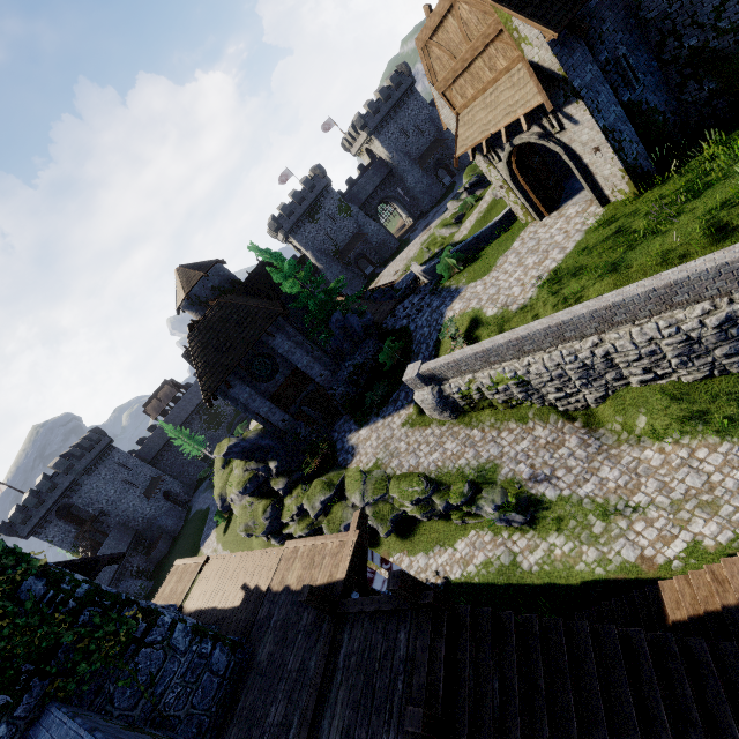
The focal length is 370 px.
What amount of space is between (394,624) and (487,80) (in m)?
17.2

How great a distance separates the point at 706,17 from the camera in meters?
10.5

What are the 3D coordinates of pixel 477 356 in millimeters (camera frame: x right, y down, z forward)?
(4355, -536, 14906)

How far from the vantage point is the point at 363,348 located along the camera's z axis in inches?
944

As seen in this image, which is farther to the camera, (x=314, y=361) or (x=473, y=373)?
(x=314, y=361)

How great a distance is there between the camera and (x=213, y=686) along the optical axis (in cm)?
984

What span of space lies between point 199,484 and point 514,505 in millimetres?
57197

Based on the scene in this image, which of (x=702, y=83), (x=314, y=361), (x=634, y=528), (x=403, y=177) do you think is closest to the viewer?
(x=634, y=528)

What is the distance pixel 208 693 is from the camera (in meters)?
9.73

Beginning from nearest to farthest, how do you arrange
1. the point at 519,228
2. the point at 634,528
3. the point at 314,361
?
the point at 634,528
the point at 519,228
the point at 314,361

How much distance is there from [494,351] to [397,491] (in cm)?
777

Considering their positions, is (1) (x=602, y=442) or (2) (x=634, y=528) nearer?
(2) (x=634, y=528)

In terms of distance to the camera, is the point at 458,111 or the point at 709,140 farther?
the point at 458,111

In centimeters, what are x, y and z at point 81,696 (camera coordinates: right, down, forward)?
(-646, 734, 828)

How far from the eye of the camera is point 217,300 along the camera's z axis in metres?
22.7

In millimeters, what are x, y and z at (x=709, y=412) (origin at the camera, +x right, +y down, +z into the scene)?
(9958, 1268, 10820)

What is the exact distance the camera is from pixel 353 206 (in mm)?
58250

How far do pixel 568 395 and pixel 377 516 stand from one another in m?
10.2

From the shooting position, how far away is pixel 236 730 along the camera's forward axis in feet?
29.4

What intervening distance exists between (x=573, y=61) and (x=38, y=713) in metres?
21.4

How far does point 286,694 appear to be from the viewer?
845 centimetres

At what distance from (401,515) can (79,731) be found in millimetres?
13146

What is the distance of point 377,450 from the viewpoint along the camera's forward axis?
19812 millimetres
